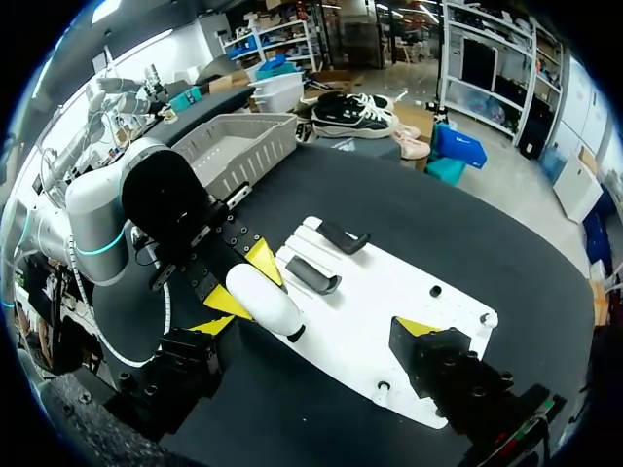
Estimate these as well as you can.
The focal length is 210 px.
From the camera, how far is the board @ (390, 292)? Give it in centimeters. Format: JSON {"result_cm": 22.1}
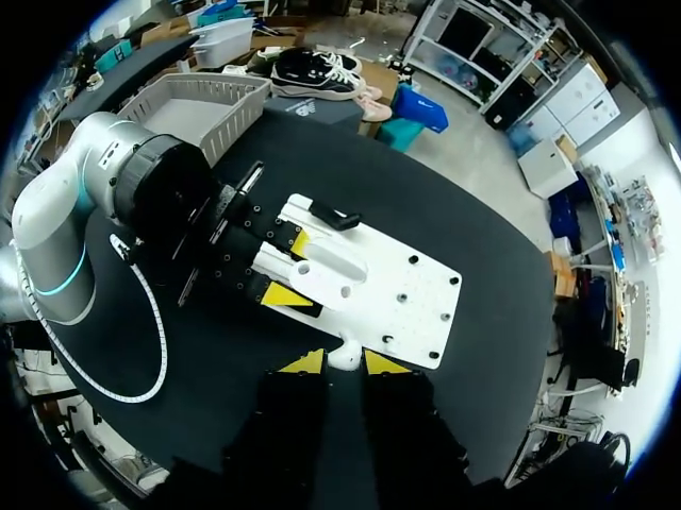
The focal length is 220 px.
From the camera, how far is the point at (341, 203)? Give it in centimeters. Format: JSON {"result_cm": 33.0}
